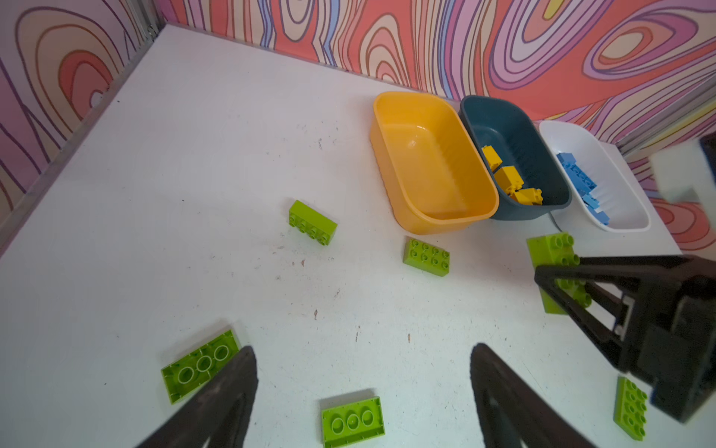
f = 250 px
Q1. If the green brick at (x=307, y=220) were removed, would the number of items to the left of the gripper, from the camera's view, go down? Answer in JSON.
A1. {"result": "yes"}

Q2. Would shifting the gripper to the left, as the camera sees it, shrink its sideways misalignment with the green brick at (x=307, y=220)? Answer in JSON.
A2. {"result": "yes"}

